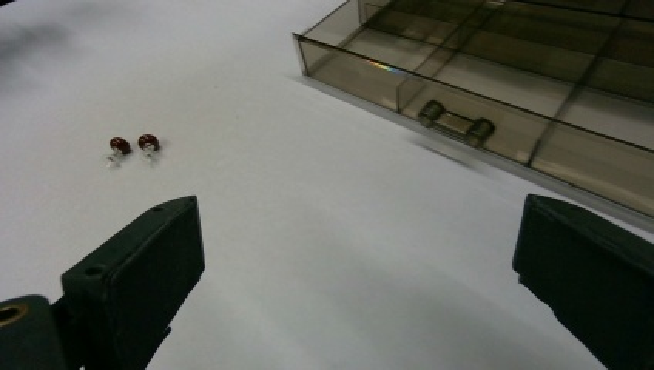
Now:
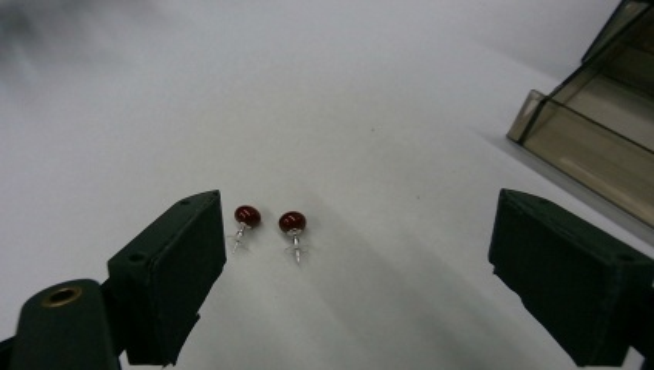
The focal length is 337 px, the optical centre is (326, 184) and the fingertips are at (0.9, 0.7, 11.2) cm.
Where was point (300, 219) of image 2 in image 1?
[152, 138]
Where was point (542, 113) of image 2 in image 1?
[303, 48]
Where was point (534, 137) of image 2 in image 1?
[320, 71]
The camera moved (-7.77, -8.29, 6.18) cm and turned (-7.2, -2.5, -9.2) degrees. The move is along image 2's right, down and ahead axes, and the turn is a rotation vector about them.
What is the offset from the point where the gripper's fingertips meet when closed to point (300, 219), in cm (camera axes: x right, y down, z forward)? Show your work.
In image 1: (152, 138)
Lens distortion: small
Corrected for the turn = (152, 138) rotated by (7.2, 2.5, 9.2) degrees = (178, 69)
Disparity in y = 69 − 219 = -150 px
Pixels from centre = 69 − 184 = -115 px
Depth = (focal length × move down − pixels from centre × move ahead) / disparity = (337 × (-8.29) − (-115) × 6.18) / (-150) = (-2793.73 − (-710.7)) / (-150) = -2083.03 / (-150) = 13.9 cm
Right of the camera = (x − centre x) × depth / focal length = (300 − 326) × 13.9 / 337 = -1.1 cm
Down from the camera = (y − centre y) × depth / focal length = (219 − 184) × 13.9 / 337 = 1.4 cm
From the fingertips = (right, down, depth) − fingertips = (-1.1, 1.4, 13.9) − (0.9, 0.7, 11.2) = (-2.0, 0.7, 2.7) cm
Would closing now pinch that exact spot? no
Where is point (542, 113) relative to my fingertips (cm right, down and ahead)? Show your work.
In image 1: (303, 48)
Lens distortion: small
Corrected for the turn = (303, 48) rotated by (7.2, 2.5, 9.2) degrees = (344, -5)
Disparity in x = 344 − 542 = -198 px
Pixels from centre = 344 − 326 = 18 px
Depth = (focal length × move right − pixels from centre × move ahead) / disparity = (337 × (-7.77) − 18 × 6.18) / (-198) = (-2618.49 − 111.24) / (-198) = -2729.73 / (-198) = 13.8 cm
Right of the camera = (x − centre x) × depth / focal length = (542 − 326) × 13.8 / 337 = 8.8 cm
Down from the camera = (y − centre y) × depth / focal length = (113 − 184) × 13.8 / 337 = -2.9 cm
From the fingertips = (right, down, depth) − fingertips = (8.8, -2.9, 13.8) − (0.9, 0.7, 11.2) = (7.9, -3.6, 2.6) cm
Would closing now pinch that exact spot? no
